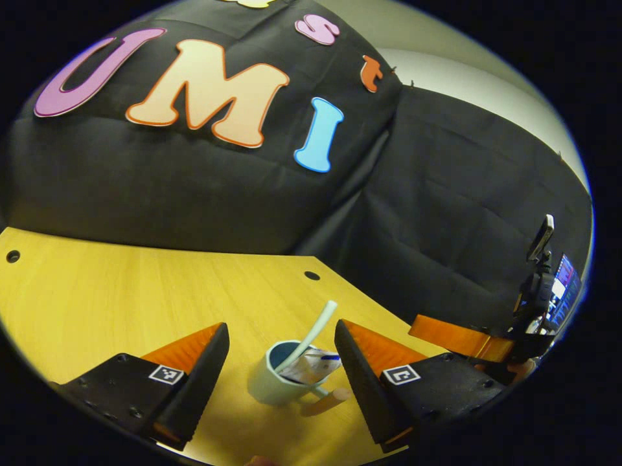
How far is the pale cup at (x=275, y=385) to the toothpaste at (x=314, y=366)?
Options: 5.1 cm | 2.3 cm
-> 5.1 cm
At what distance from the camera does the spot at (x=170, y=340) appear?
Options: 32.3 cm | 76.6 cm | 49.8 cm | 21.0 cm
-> 21.0 cm
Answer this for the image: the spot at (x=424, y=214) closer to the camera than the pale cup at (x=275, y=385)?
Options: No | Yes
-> No
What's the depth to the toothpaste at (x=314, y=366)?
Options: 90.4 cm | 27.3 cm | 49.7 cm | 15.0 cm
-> 15.0 cm
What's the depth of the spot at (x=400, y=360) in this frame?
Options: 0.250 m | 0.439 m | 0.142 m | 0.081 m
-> 0.081 m
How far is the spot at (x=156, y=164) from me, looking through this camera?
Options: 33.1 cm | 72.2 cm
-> 33.1 cm
